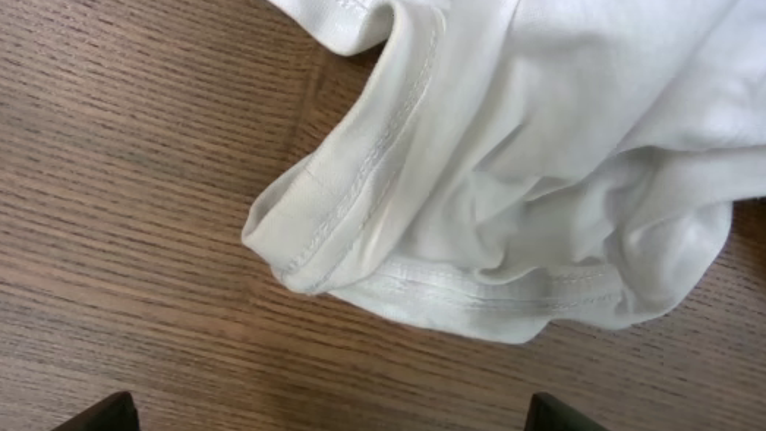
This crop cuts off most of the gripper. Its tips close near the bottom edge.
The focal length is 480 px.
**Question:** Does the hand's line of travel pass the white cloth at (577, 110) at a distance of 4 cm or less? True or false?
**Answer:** False.

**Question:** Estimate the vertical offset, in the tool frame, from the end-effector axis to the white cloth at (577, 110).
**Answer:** Up by 53 mm.

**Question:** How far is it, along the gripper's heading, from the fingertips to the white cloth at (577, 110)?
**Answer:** 39 mm.

